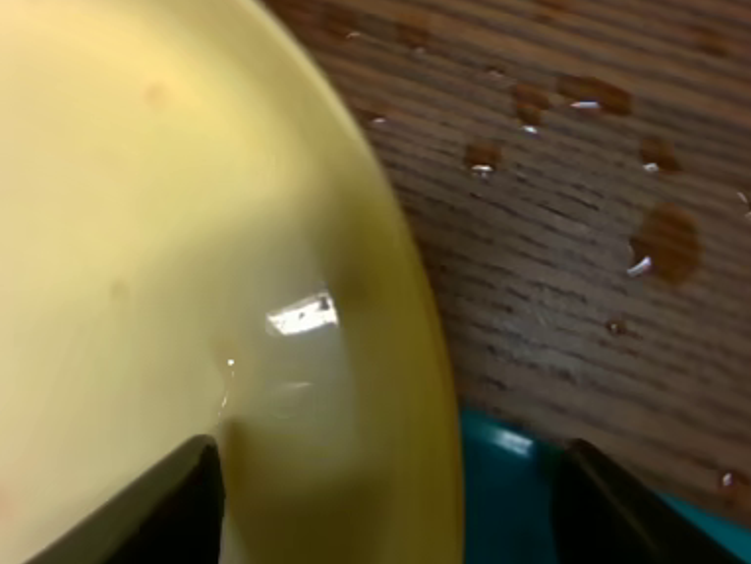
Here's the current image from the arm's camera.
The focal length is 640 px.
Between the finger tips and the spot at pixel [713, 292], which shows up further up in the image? The spot at pixel [713, 292].
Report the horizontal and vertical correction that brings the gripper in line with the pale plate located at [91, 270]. 0.05 m to the left; 0.02 m up.
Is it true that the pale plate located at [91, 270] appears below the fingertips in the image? No.
